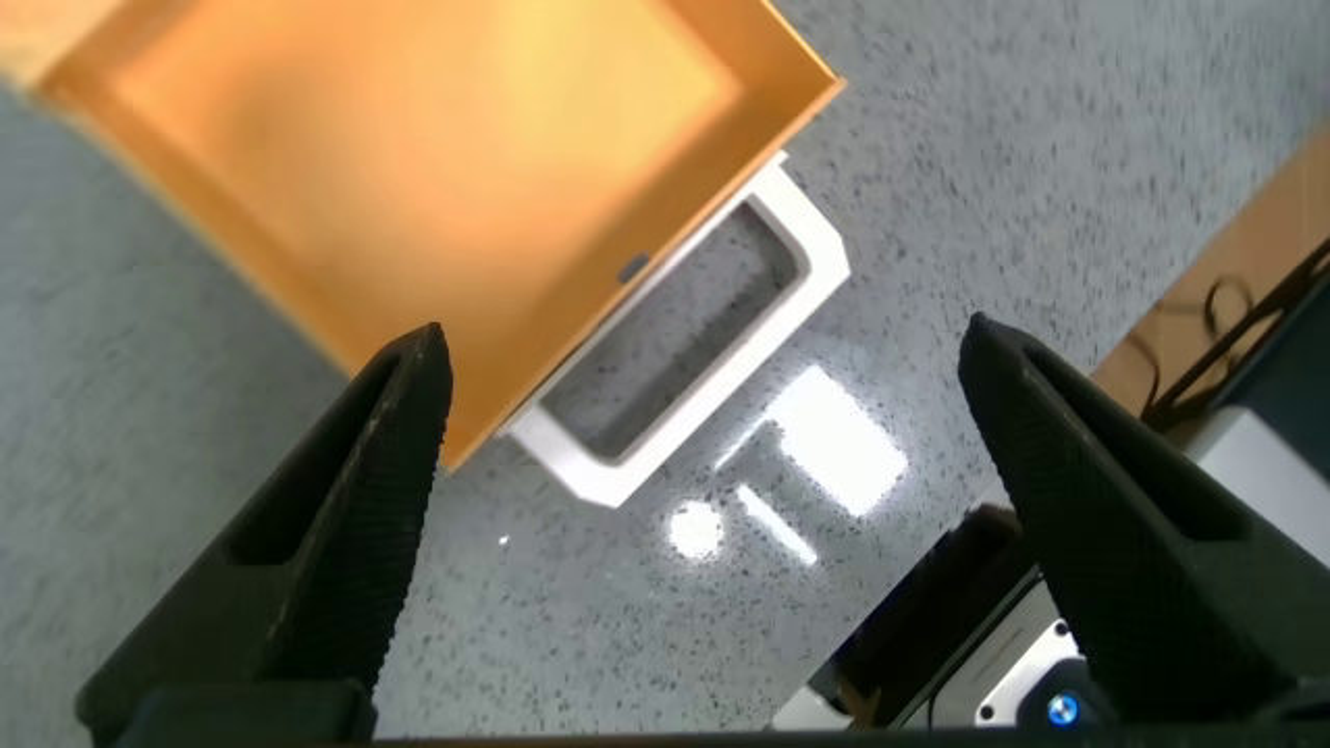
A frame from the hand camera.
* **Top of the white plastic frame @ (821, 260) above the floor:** 34 millimetres.
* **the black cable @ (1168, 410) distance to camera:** 382 millimetres.
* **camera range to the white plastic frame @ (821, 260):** 269 millimetres.
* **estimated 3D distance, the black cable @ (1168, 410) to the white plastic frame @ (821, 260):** 264 millimetres.
